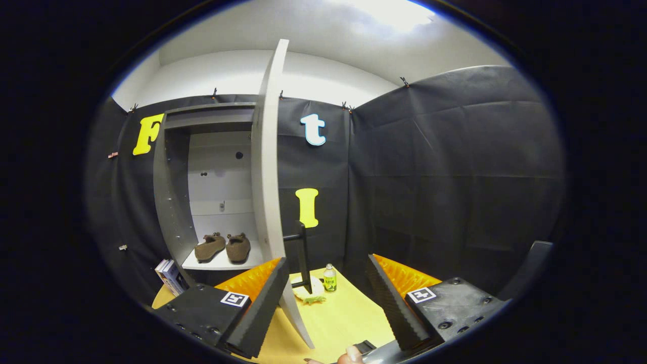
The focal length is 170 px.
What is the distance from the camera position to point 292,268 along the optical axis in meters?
1.01

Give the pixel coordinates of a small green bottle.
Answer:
(329, 278)

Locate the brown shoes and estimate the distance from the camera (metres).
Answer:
(238, 251), 0.481 metres

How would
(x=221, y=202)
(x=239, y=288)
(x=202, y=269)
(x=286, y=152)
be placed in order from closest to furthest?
(x=239, y=288) → (x=202, y=269) → (x=221, y=202) → (x=286, y=152)

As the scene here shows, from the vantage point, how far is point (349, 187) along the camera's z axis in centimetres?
119.2

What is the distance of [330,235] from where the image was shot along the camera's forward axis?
1.14 metres

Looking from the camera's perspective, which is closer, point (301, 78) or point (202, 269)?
point (202, 269)

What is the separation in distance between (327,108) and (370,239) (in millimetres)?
1111

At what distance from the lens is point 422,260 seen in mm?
698

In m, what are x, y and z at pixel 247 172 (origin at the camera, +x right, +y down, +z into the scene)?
(-0.356, -0.082, 0.686)

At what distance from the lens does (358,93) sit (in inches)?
49.24

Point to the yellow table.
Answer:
[349,314]

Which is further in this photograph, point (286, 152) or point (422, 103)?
point (286, 152)

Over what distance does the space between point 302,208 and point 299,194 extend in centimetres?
9.6

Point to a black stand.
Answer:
(302, 253)

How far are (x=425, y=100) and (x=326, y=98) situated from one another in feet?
2.46

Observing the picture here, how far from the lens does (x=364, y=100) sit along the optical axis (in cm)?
128.0

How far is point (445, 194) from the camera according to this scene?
0.63 m

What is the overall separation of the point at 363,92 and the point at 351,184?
101.4cm

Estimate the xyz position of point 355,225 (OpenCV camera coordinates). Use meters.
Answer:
(0.199, 0.298, 1.137)

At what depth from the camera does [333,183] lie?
113.9 cm

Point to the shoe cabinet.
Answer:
(174,202)
